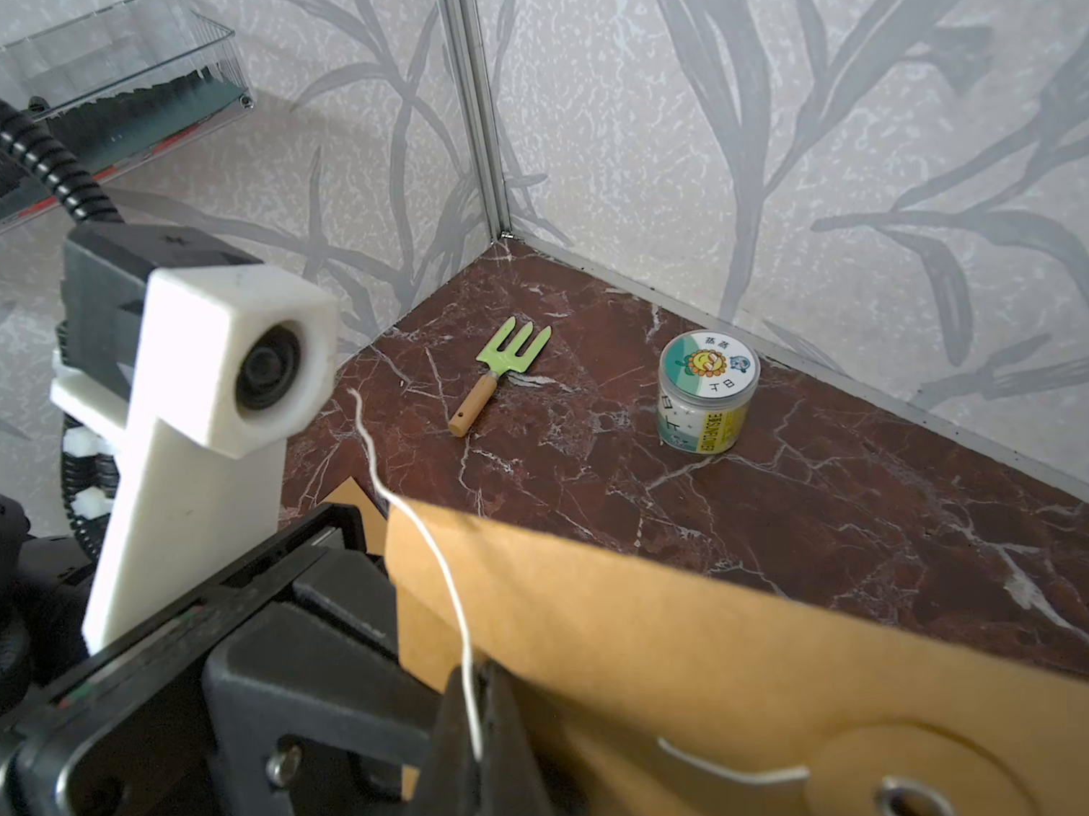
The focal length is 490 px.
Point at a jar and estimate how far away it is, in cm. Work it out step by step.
Pixel: (708, 367)
Endpoints: (698, 452), (714, 332)
Span in pixels = √((714 - 698)² + (452 - 332)²) = 121 px
True span ≈ 11.0 cm
Distance from the camera = focal length · true span / span in pixels = 490 · 11.0 / 121 = 44.5 cm
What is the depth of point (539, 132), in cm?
65.4
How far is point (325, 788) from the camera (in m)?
0.113
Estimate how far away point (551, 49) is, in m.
0.565
